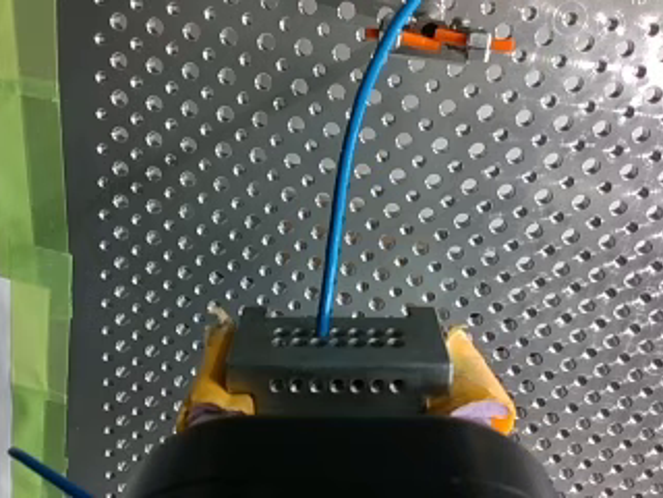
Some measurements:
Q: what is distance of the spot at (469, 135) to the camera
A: 33.8 cm.
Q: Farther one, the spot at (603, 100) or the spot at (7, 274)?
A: The spot at (7, 274).
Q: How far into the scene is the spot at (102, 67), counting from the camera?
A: 34.5 cm.
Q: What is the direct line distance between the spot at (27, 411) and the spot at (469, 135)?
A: 35.2 cm.
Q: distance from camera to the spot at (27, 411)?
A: 43.8 cm.
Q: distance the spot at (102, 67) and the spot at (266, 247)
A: 13.4 cm.
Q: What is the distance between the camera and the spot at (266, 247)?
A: 37.4 cm.
